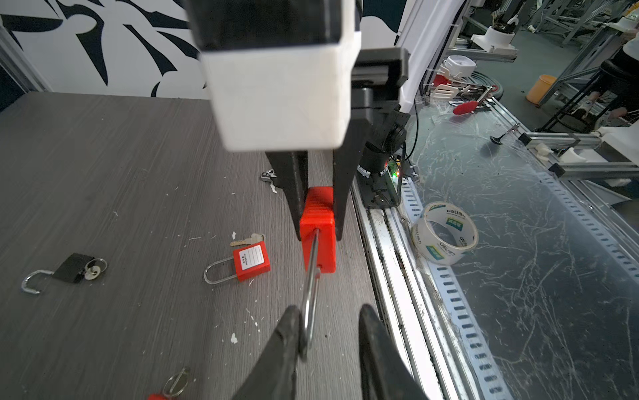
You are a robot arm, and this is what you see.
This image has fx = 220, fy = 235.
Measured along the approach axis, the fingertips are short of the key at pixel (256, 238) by 0.228 m.
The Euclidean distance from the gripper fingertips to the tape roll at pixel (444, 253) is 0.308 m.
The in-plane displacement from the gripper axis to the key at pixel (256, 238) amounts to 0.111 m left and 0.135 m down.
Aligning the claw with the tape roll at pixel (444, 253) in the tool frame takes 0.182 m right and 0.145 m down.
